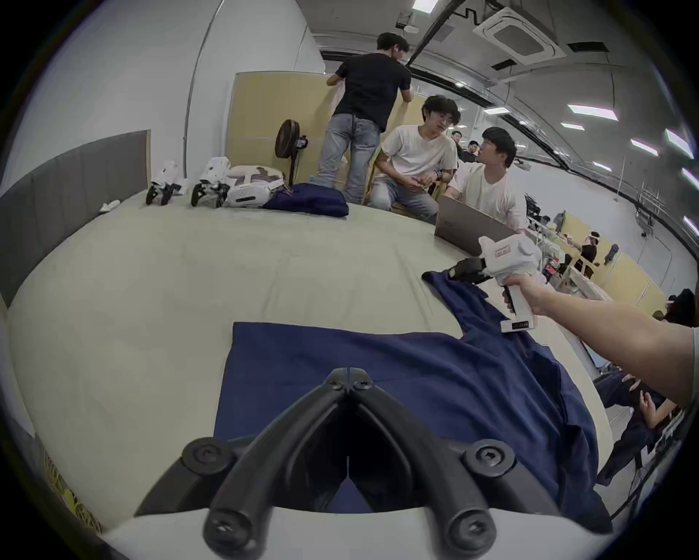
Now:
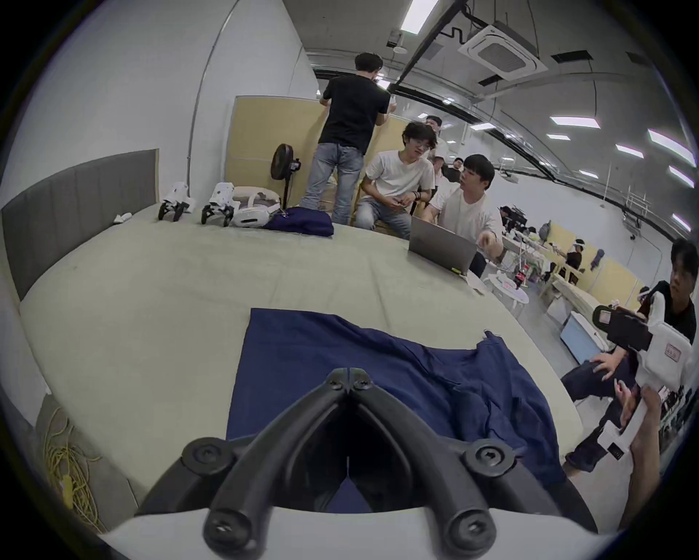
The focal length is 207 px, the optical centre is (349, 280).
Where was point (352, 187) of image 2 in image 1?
[366, 165]
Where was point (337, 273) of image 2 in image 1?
[357, 264]
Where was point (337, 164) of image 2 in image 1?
[352, 139]
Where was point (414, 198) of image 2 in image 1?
[435, 178]
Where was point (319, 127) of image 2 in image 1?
[328, 105]
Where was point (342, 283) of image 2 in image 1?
[365, 277]
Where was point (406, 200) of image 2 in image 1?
[427, 180]
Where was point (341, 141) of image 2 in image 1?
[357, 112]
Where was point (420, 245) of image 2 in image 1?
[448, 229]
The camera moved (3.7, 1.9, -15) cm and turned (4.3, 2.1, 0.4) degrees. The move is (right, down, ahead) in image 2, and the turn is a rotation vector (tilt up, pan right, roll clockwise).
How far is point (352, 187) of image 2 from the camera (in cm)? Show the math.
Same point in image 1: (366, 165)
Lens distortion: too large to triangulate
Estimated depth ≈ 146.0 cm
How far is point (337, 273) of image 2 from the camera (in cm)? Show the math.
Same point in image 1: (357, 264)
Lens distortion: small
With the camera's turn undone = (357, 264) rotated by (-4.3, -2.1, -0.4) degrees = (349, 280)
Parallax in x = 349 - 337 = 12 px
Pixels from centre = 349 - 349 = 0 px
Depth = (focal length * move right - pixels from centre * move ahead) / parallax = (207 * 3.7 - 0 * (-15)) / 12 = (765.9 - 0) / 12 = 765.9 / 12 = 63.8 cm
